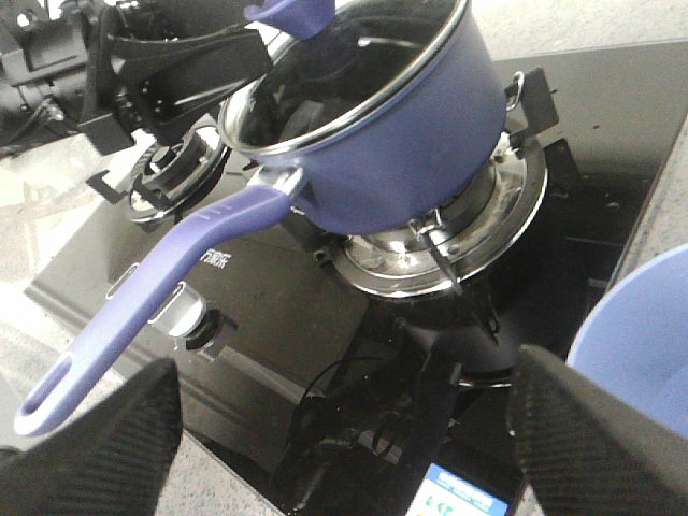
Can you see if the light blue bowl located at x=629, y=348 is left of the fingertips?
No.

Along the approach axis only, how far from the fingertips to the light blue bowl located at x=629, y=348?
About 8.9 centimeters.

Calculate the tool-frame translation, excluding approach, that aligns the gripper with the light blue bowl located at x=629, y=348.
11.6 centimeters right, then 4.5 centimeters down.

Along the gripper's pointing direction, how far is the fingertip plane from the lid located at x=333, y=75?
About 20.5 centimeters.

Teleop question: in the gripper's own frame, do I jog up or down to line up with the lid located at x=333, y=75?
Up.

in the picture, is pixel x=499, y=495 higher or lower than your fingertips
Lower.

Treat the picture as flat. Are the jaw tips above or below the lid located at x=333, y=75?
Below.

